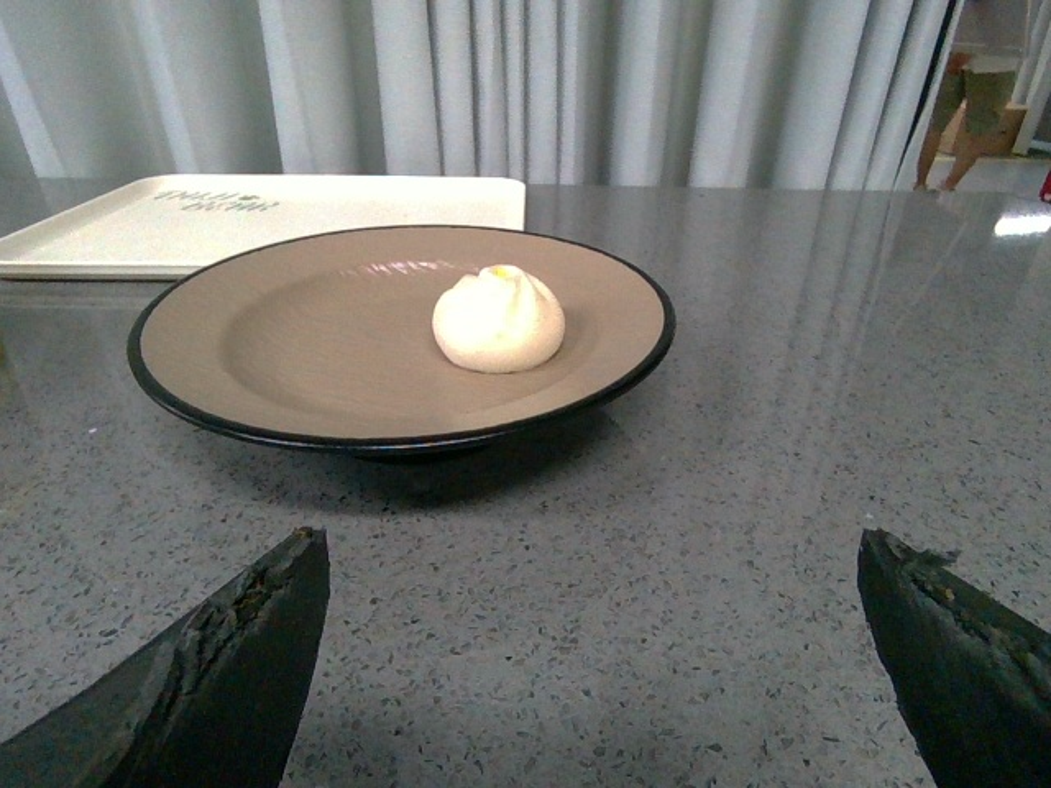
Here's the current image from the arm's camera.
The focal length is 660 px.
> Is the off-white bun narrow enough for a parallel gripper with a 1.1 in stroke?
No.
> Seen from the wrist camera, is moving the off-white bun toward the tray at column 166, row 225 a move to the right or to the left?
Left.
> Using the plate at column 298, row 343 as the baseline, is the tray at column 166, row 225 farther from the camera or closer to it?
Farther.
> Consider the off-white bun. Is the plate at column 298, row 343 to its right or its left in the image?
Left.
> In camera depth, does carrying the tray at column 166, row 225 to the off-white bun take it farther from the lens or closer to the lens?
Closer.
